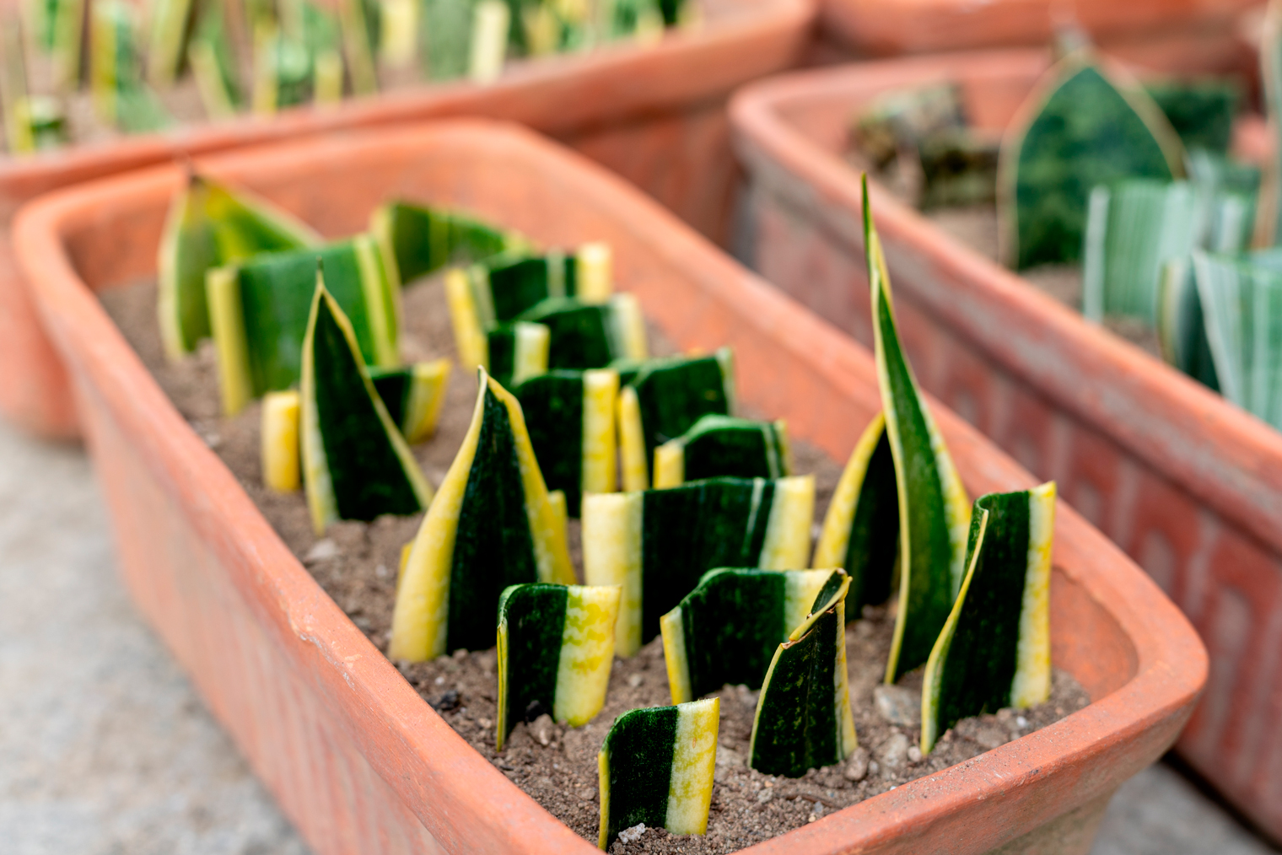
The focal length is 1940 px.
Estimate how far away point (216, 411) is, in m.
0.692
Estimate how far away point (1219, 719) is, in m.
0.661
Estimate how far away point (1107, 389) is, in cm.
66.8
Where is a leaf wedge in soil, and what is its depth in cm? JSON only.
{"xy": [917, 483], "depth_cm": 55.4}
